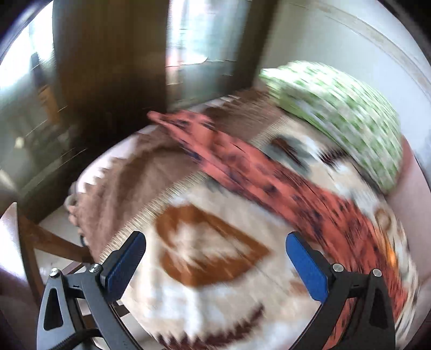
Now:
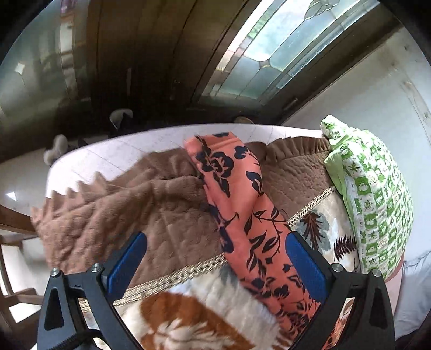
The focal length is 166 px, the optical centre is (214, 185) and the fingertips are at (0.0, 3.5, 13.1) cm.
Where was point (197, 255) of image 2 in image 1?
[183, 174]
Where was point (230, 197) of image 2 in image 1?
[191, 135]
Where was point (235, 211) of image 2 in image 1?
[197, 141]
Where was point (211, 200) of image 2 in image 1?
[179, 140]
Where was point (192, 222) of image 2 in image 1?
[173, 158]
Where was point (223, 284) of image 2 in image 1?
[211, 191]
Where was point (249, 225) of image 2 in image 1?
[213, 148]
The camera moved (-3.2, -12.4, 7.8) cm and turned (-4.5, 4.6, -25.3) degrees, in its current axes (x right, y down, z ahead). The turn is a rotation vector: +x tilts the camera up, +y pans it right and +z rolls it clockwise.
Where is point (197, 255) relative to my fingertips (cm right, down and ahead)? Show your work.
Same point in image 1: (183, 174)
Lens distortion: small
Without the rotation = (183, 174) rotated by (4.5, -4.6, 25.3) degrees = (180, 145)
Parallax in y = 145 − 255 = -110 px
Pixels from centre = 145 − 185 = -40 px
Depth = (focal length × move down − pixels from centre × move ahead) ÷ parallax = (166 × (-12.4) − (-40) × 7.8) ÷ (-110) = (-2058.4 − (-312)) ÷ (-110) = -1746.4 ÷ (-110) = 15.9 cm
Right of the camera ≈ -1.8 cm
Down from the camera ≈ 7.3 cm
From the fingertips = (right, down, depth) − fingertips = (-1.8, 7.3, 15.9) − (0.0, 3.5, 13.1) = (-1.8, 3.8, 2.8) cm
Is that point where the fingertips would close? no
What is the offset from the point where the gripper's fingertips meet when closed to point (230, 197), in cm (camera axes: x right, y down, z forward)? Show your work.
Same point in image 1: (191, 135)
Lens distortion: small
Without the rotation = (191, 135) rotated by (4.5, -4.6, 25.3) degrees = (204, 112)
Parallax in y = 112 − 197 = -85 px
Pixels from centre = 112 − 185 = -73 px
Depth = (focal length × move down − pixels from centre × move ahead) ÷ parallax = (166 × (-12.4) − (-73) × 7.8) ÷ (-85) = (-2058.4 − (-569.4)) ÷ (-85) = -1489 ÷ (-85) = 17.5 cm
Right of the camera = (x − centre x) × depth ÷ focal length = (230 − 214) × 17.5 ÷ 166 = 1.7 cm
Down from the camera = (y − centre y) × depth ÷ focal length = (197 − 185) × 17.5 ÷ 166 = 1.3 cm
From the fingertips = (right, down, depth) − fingertips = (1.7, 1.3, 17.5) − (0.0, 3.5, 13.1) = (1.7, -2.2, 4.4) cm
Is that point where the fingertips would close? no
